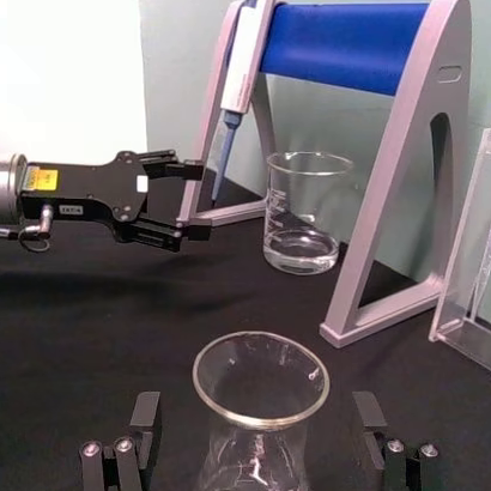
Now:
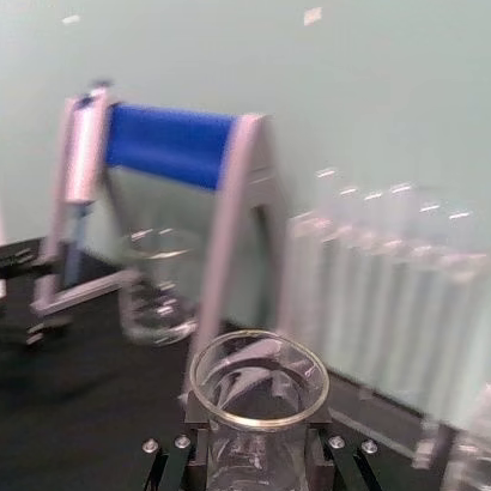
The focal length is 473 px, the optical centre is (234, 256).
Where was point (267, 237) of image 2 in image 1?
[443, 159]
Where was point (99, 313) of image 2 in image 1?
[236, 237]
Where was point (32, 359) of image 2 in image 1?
[168, 269]
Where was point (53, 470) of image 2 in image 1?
[182, 372]
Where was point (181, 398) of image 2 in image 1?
[323, 327]
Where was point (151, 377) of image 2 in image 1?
[287, 304]
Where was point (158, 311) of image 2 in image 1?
[301, 240]
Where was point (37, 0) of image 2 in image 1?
out of view
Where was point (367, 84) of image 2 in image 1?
out of view
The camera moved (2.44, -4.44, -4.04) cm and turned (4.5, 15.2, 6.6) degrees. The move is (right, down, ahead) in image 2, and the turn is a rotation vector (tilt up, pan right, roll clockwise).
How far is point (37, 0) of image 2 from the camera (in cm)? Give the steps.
Match in image 1: out of view, so can't triangulate
Estimated depth ≈ 72.9 cm
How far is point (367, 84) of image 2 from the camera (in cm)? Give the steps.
Match in image 1: out of view, so can't triangulate
Estimated depth ≈ 41.6 cm
